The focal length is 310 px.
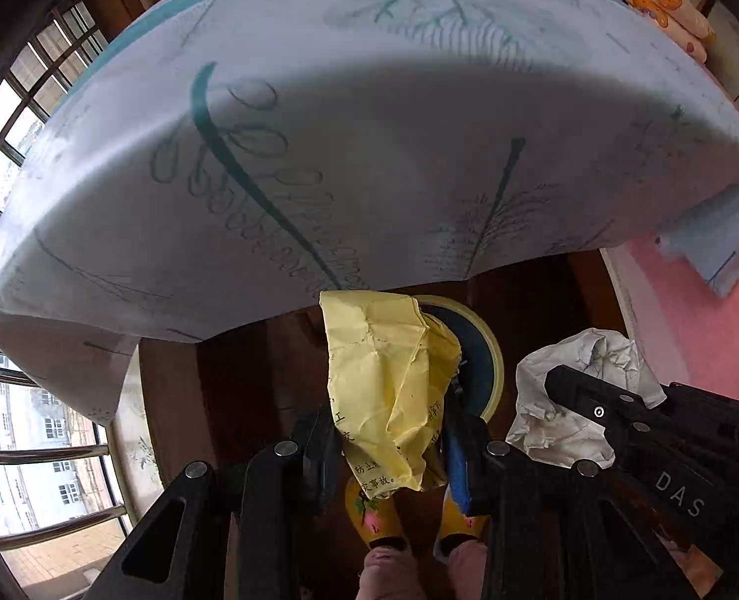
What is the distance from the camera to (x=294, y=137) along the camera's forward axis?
0.227 feet

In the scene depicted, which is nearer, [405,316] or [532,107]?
[532,107]

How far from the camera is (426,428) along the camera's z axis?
0.08m

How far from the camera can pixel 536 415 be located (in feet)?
0.42

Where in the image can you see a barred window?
[25,447]

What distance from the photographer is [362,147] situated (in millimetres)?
77

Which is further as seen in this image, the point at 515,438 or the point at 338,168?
the point at 515,438

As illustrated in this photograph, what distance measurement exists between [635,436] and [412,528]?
727 mm

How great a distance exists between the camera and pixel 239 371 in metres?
0.72

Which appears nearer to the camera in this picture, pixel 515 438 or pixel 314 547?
pixel 515 438

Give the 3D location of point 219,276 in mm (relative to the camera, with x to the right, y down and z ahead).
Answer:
(-65, -11, 121)

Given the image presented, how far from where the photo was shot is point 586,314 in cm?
55.2

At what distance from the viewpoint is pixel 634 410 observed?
7.2 centimetres

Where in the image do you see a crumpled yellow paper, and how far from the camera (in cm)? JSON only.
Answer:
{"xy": [386, 383], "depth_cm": 9.0}

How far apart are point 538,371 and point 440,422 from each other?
0.263ft

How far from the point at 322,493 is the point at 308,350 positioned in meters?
0.67

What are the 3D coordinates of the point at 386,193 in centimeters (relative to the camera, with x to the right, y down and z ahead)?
(0.5, -3.6, 9.7)

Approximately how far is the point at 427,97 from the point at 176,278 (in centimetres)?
11.6

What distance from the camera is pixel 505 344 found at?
670mm

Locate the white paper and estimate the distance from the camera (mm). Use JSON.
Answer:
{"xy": [537, 390], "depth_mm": 132}
